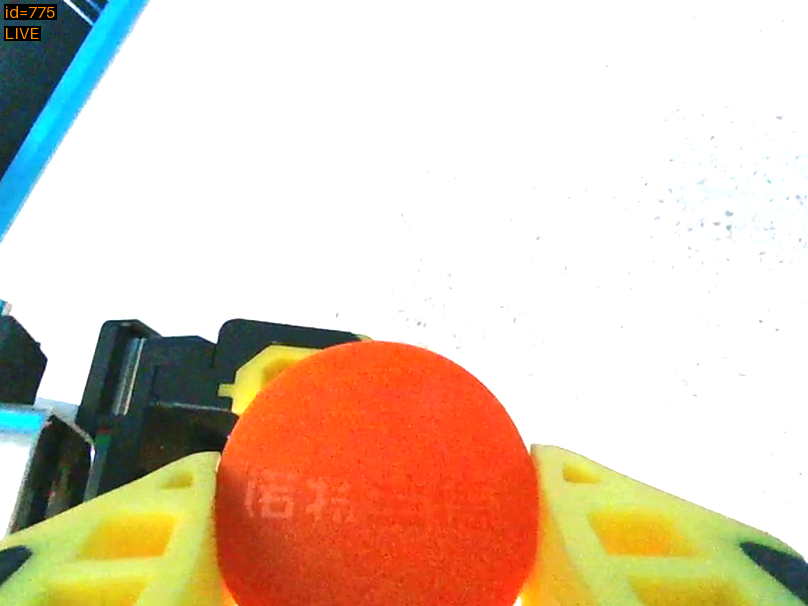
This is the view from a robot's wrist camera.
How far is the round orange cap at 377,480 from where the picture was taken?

It's about 7.1 cm away.

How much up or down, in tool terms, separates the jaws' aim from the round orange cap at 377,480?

It's 1.8 cm up.

